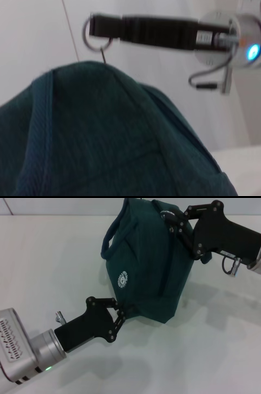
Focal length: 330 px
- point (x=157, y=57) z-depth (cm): 98.0
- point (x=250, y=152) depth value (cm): 76.2
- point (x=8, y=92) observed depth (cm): 52.6
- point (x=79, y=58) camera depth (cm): 68.6
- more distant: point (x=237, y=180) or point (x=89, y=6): point (x=89, y=6)
